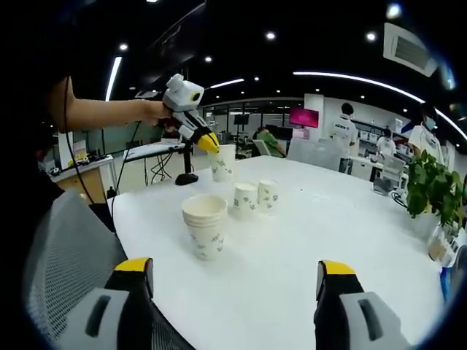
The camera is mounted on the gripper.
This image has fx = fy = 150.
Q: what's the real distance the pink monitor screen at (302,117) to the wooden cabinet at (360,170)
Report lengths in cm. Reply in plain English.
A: The distance separating the pink monitor screen at (302,117) and the wooden cabinet at (360,170) is roughly 150.8 centimeters.
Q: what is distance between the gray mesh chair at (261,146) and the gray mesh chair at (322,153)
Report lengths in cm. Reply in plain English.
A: The distance of the gray mesh chair at (261,146) from the gray mesh chair at (322,153) is about 115.8 centimeters.
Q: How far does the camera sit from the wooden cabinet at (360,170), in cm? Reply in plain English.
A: The distance between the lens and the wooden cabinet at (360,170) is 195.8 centimeters.
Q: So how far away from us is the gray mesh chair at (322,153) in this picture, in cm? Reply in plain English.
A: The gray mesh chair at (322,153) is at a depth of 102.8 centimeters.
